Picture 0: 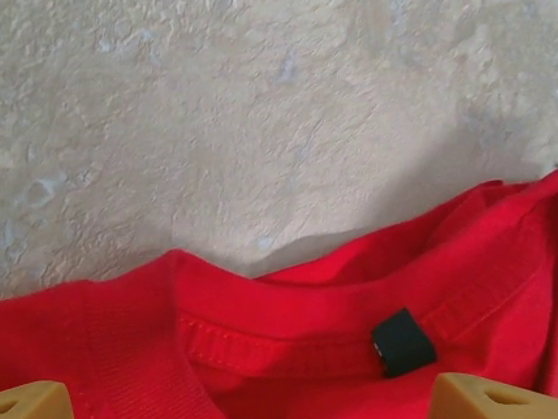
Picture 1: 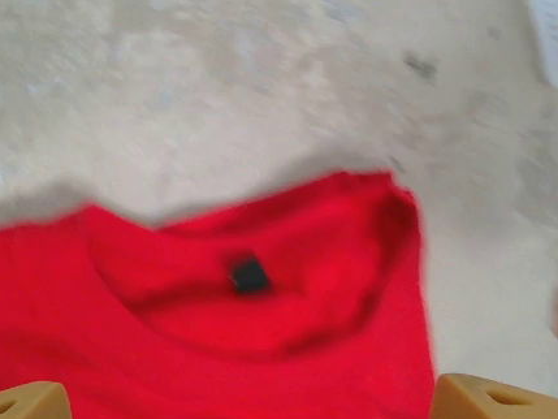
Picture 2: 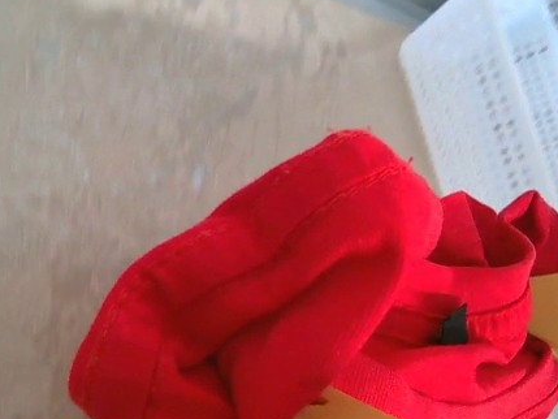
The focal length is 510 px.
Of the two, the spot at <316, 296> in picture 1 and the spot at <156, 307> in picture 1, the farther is the spot at <316, 296> in picture 1.
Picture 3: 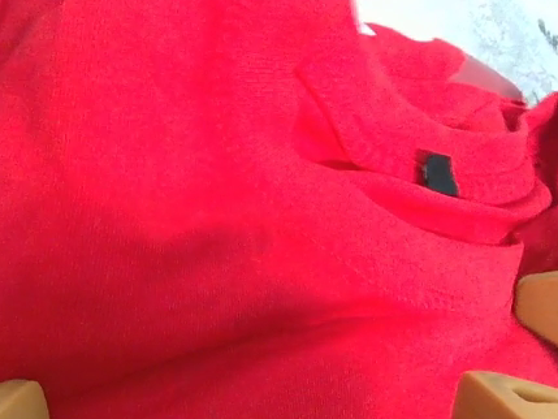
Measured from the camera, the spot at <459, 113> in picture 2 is 475 mm away.
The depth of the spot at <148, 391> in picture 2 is 67 mm.
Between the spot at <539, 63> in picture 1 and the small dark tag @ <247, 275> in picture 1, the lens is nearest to the small dark tag @ <247, 275> in picture 1.
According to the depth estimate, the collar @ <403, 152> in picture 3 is 156 mm from the camera.
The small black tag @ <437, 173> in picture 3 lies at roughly 163 mm from the camera.
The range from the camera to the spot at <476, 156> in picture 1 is 367 mm.
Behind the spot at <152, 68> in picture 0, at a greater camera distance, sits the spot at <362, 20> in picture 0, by 42 mm.
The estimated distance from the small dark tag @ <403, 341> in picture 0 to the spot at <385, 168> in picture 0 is 59 mm.
